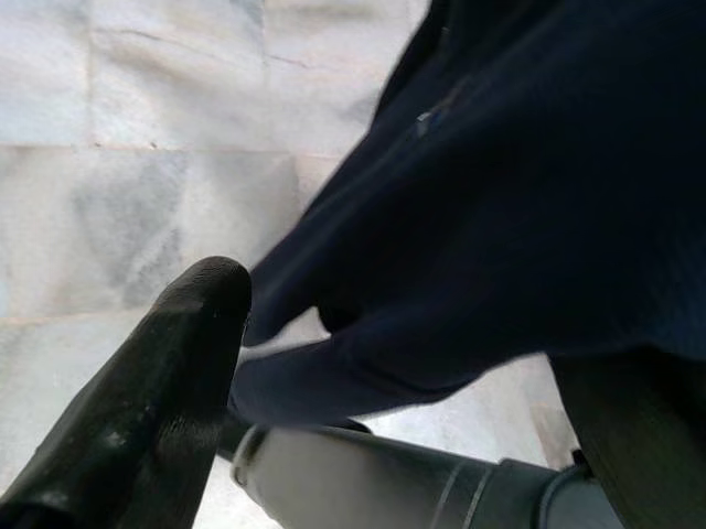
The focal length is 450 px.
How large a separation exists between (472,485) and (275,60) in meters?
0.825

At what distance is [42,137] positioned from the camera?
0.652m

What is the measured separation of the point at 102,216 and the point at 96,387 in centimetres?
69.4

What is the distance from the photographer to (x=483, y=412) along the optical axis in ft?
2.807

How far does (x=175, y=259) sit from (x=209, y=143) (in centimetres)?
20.6

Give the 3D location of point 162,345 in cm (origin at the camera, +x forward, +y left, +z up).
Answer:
(6.5, 2.8, -1.2)

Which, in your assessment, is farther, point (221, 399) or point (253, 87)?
point (253, 87)

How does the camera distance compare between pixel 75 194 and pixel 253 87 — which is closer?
pixel 75 194

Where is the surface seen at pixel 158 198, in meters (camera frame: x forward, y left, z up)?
(0.695, 0.309, 0.104)

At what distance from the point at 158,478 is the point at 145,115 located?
777 millimetres

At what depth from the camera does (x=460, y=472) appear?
19.8 centimetres

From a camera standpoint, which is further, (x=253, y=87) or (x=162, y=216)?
(x=253, y=87)

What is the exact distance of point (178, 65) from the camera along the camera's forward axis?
0.756 meters

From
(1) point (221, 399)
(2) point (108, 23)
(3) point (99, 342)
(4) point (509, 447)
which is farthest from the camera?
(4) point (509, 447)

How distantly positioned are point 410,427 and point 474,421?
0.143 m

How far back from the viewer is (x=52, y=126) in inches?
26.02

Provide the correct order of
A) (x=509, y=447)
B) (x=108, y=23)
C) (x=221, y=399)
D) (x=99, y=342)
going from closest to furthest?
1. (x=221, y=399)
2. (x=99, y=342)
3. (x=108, y=23)
4. (x=509, y=447)

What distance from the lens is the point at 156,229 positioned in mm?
683

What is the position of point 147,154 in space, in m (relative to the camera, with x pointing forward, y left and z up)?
(0.703, 0.331, 0.175)

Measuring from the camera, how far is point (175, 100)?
2.433ft

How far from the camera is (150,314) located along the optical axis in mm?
75

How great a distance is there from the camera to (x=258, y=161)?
2.540 feet

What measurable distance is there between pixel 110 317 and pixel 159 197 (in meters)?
0.195
